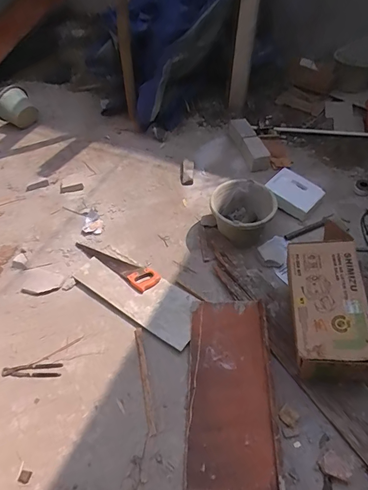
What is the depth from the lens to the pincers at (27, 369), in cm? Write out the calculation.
Edge pixels: (1, 371), (61, 368)
Real size across the line of sight ~ 23.0 cm
Size in the image = sqrt((61 - 1)**2 + (371 - 368)**2) = 60 px
Focal length ~ 370 px
Depth = focal length * real size / size in the image = 370 * 23.0 / 60 = 141.8 cm
